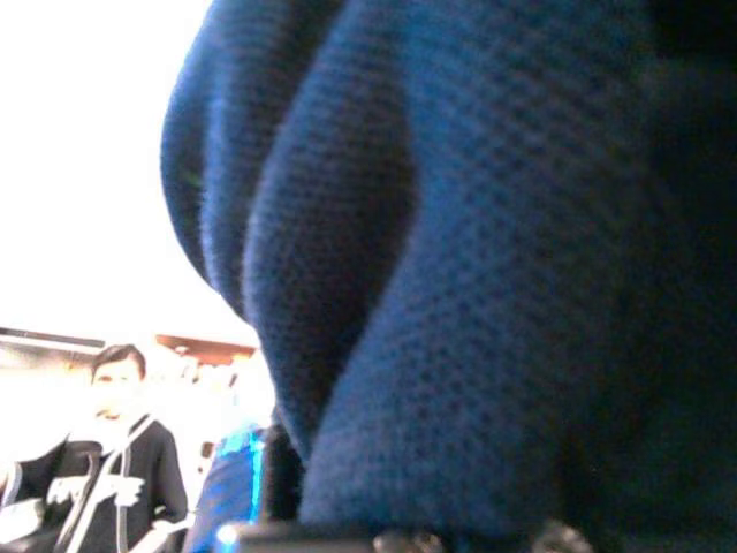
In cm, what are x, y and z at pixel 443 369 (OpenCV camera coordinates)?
(0.9, 1.2, 5.6)

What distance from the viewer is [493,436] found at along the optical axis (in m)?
0.055

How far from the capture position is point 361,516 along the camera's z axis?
60mm

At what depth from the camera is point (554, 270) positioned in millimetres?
53

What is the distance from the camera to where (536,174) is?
0.168ft

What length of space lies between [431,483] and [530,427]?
0.014m

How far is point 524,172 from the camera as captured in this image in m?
0.052

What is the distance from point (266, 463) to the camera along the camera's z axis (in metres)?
0.064

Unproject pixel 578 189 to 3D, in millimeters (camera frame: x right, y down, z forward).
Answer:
(23, -9, 51)

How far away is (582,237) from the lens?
5.2cm

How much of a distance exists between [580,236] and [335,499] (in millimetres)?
45

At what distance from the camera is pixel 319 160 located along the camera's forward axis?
55 millimetres

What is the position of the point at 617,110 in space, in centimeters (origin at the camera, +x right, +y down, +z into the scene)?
(2.7, -1.8, 5.1)

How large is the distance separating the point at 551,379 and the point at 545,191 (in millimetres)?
22

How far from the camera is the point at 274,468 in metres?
0.065

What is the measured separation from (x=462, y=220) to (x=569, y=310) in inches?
0.63

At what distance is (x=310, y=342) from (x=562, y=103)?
0.040 m
